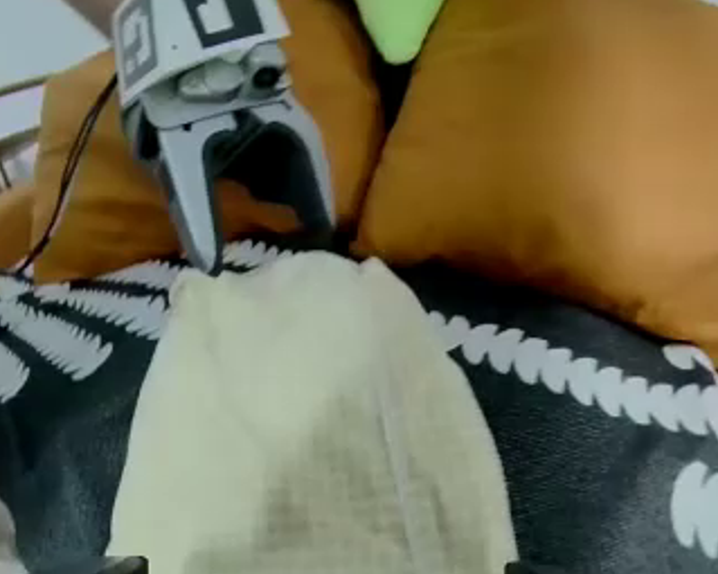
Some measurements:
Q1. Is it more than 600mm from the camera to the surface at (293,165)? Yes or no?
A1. no

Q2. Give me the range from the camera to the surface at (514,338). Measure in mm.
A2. Maybe 216mm.

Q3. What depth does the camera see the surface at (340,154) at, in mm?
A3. Looks like 356mm.

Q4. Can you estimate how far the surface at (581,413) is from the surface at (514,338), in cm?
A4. 6.4cm or so.

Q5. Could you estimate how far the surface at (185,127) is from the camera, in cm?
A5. About 19.9cm.

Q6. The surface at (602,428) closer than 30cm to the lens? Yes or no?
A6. yes

